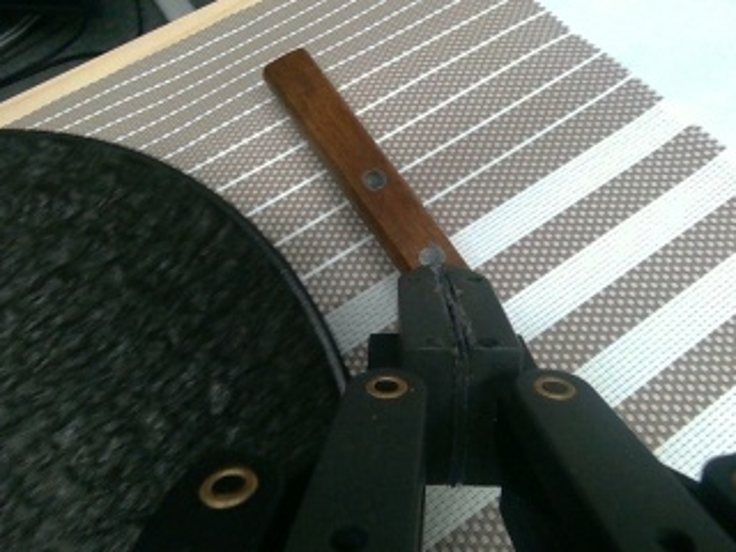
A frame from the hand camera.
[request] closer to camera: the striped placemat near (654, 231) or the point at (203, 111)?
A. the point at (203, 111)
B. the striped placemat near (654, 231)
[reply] B.
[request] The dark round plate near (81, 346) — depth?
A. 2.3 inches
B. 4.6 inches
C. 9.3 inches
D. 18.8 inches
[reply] B.
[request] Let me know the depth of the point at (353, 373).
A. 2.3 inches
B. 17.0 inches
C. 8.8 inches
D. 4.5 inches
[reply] D.
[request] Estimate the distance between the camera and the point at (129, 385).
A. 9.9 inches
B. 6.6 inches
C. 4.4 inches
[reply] C.
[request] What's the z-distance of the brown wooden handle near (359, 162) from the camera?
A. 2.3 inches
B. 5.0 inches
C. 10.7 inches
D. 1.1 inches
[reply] B.
